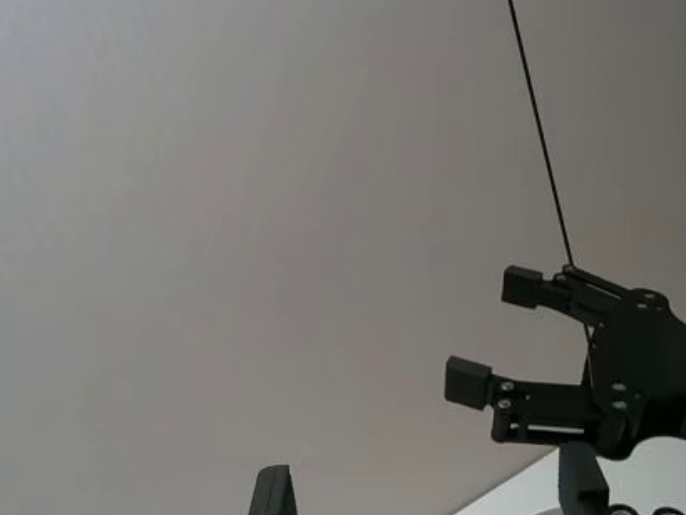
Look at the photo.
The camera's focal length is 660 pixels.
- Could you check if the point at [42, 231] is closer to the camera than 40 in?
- yes
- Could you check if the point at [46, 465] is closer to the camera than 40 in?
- yes
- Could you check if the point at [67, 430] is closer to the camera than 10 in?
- no
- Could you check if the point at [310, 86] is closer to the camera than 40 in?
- yes
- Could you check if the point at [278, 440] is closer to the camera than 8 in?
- no
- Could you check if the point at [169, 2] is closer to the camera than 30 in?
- yes
